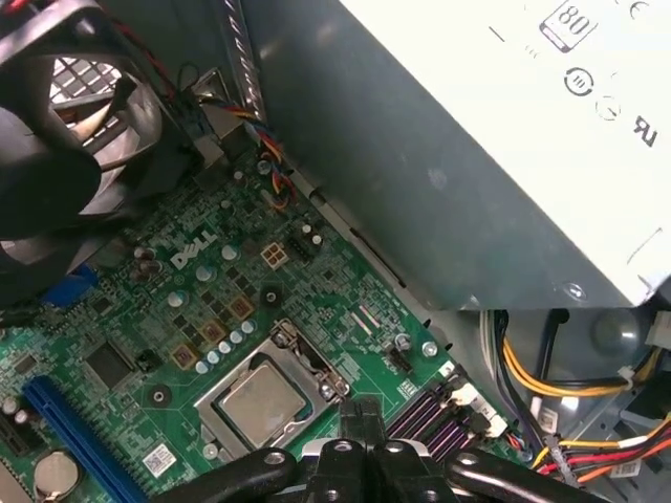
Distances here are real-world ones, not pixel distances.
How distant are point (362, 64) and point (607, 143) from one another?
5.7 centimetres

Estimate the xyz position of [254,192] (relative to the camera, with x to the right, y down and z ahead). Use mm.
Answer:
(-44, -35, 223)

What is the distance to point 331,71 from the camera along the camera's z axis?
0.114 m

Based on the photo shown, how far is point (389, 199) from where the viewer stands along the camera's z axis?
152 millimetres

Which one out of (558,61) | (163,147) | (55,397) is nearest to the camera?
(558,61)

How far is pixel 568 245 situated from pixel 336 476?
0.071 metres

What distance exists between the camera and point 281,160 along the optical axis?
225 millimetres

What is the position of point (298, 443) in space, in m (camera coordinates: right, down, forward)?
(-0.018, 0.093, 0.205)

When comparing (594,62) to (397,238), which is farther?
(397,238)

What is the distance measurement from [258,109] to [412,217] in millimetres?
105

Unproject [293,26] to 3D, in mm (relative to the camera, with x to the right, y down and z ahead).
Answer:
(-12, -64, 114)

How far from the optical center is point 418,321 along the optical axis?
0.219 metres

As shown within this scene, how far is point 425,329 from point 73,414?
18.0 centimetres

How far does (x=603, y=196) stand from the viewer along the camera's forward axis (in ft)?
0.275

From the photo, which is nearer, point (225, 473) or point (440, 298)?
point (225, 473)

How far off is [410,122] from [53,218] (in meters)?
0.114

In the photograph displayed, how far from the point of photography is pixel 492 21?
8.7cm

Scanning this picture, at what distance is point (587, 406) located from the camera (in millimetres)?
225

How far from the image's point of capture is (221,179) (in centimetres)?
21.9

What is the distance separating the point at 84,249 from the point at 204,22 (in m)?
0.100

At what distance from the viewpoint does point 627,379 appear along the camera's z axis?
0.173m

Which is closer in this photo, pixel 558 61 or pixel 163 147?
pixel 558 61

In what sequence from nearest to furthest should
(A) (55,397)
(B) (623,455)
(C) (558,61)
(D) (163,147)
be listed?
(C) (558,61), (D) (163,147), (B) (623,455), (A) (55,397)
